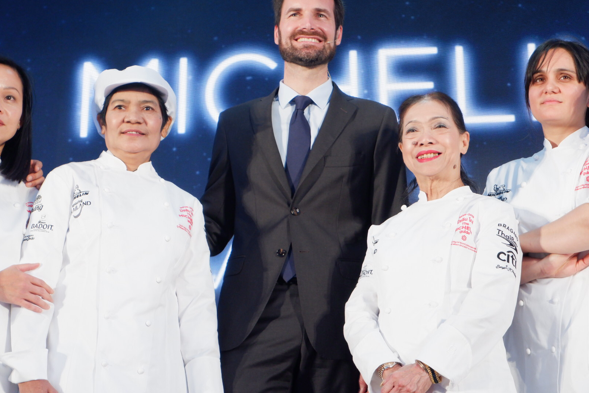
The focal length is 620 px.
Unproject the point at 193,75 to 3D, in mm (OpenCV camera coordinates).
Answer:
(-637, -763, 3915)

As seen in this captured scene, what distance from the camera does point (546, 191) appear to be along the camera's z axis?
2031 mm

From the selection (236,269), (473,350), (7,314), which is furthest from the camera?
(236,269)

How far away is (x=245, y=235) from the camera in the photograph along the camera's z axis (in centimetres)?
224

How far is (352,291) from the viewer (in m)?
2.16

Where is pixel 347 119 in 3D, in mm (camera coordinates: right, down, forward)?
(201, -294, 2364)

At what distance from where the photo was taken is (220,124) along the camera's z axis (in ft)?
8.24

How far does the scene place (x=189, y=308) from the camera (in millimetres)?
1983

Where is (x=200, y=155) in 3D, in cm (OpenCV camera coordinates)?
(-57, -25, 377)

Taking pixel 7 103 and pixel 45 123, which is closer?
pixel 7 103

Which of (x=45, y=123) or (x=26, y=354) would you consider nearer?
(x=26, y=354)

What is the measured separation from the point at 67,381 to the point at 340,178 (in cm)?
111

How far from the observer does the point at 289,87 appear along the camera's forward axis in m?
2.47

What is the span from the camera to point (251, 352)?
211cm

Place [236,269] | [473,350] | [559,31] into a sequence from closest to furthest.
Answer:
1. [473,350]
2. [236,269]
3. [559,31]

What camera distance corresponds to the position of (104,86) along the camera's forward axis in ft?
6.85

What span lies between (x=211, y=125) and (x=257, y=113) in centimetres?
142

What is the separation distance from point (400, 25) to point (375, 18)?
166 mm

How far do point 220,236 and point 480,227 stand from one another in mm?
1048

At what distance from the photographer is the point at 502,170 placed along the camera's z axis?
224 cm

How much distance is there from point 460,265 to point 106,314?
1.00m

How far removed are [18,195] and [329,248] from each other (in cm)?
106

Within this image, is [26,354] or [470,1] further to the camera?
[470,1]
